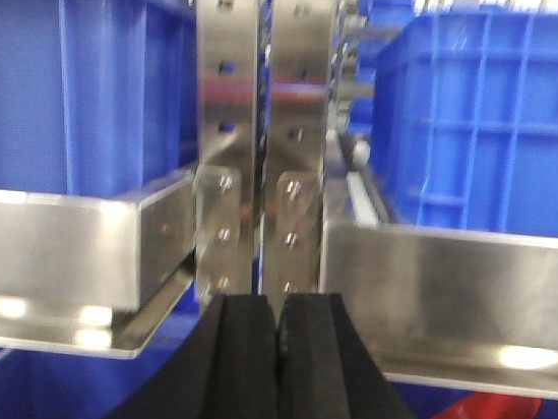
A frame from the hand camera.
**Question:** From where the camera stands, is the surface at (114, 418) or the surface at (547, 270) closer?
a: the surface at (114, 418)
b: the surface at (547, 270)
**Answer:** a

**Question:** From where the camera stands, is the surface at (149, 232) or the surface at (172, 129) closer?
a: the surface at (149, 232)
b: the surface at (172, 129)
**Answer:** a

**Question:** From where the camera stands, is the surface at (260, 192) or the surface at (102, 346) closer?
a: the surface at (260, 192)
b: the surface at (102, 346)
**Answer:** b

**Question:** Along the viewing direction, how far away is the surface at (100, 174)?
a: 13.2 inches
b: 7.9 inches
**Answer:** a

